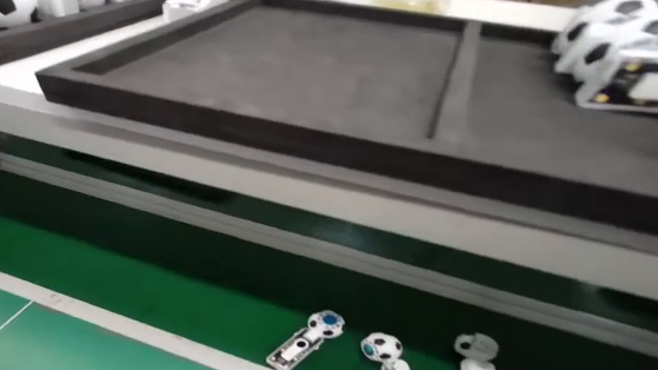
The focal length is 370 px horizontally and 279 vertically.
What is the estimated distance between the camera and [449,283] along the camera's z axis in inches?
31.77

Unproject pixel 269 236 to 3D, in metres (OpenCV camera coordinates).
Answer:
(-0.129, 0.146, 0.868)

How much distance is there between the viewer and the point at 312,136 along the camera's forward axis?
25.0 cm

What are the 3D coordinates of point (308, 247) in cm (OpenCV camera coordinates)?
(-3.9, 17.7, 84.6)

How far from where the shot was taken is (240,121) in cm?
25.2

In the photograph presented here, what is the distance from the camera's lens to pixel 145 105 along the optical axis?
260mm

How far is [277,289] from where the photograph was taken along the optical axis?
3.803ft

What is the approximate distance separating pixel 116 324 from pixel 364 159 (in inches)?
22.74

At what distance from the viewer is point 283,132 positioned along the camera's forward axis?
0.825 feet

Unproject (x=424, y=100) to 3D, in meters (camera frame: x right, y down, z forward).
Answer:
(0.066, -0.080, 0.365)

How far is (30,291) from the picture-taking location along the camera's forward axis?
1.850ft

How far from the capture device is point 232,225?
87.1cm

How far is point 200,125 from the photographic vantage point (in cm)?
25.9
